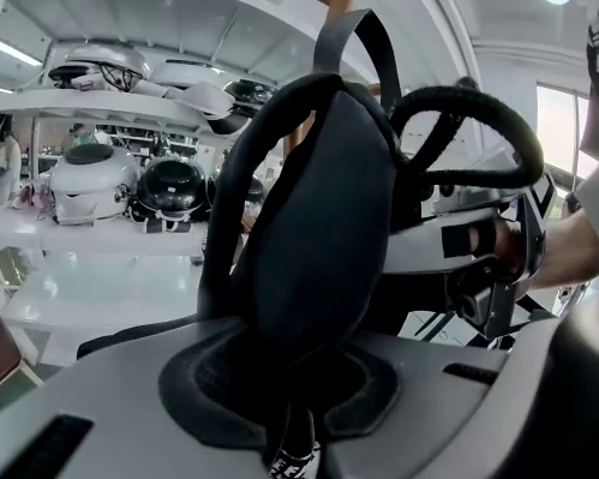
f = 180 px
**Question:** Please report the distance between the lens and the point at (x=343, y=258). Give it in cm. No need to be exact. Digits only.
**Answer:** 9

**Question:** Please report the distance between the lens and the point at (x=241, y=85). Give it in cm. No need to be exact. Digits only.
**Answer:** 57

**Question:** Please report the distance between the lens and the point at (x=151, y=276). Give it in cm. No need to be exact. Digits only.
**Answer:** 85

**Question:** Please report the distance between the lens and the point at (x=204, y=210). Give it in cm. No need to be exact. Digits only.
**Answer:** 72

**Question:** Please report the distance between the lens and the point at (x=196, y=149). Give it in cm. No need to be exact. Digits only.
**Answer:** 511

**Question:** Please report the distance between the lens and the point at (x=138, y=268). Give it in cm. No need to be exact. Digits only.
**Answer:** 86

